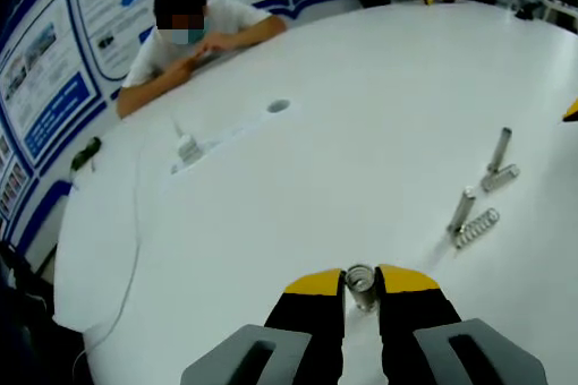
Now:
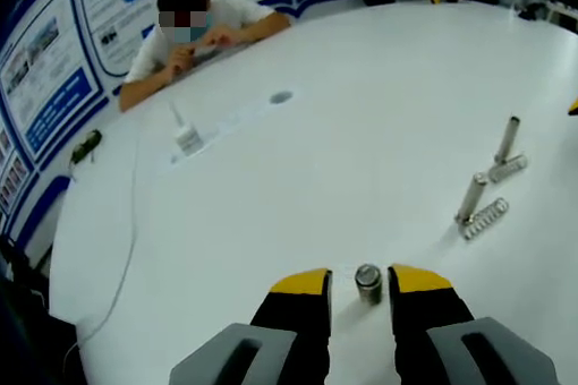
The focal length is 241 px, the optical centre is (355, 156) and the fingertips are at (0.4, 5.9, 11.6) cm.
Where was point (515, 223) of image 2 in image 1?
[506, 232]
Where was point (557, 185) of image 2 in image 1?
[550, 193]
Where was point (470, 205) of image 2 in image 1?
[461, 217]
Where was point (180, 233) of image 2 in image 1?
[185, 244]
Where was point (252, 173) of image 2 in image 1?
[252, 184]
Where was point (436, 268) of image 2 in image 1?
[425, 271]
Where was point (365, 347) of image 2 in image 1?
[358, 348]
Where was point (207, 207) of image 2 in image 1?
[210, 218]
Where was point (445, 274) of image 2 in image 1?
[433, 275]
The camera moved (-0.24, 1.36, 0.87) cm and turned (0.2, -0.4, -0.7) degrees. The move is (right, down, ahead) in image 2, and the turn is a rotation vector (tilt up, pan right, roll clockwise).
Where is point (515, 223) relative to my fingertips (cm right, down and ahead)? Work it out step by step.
In image 1: (506, 232)
Lens distortion: too large to triangulate
Estimated depth ≈ 18.1 cm
Right of the camera ≈ 14.8 cm
Down from the camera ≈ 6.2 cm
Offset = (right, down, depth) - fingertips = (14.8, 6.2, 18.1) - (0.4, 5.9, 11.6) = (14.4, 0.3, 6.5) cm
If I closed now, would that point be between the fingertips? no
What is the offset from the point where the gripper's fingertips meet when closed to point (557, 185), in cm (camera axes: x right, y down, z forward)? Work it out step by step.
In image 1: (550, 193)
Lens distortion: too large to triangulate
Estimated depth ≈ 19.9 cm
Right of the camera ≈ 22.7 cm
Down from the camera ≈ 3.3 cm
Offset = (right, down, depth) - fingertips = (22.7, 3.3, 19.9) - (0.4, 5.9, 11.6) = (22.3, -2.6, 8.3) cm
If I closed now, would that point be between the fingertips? no
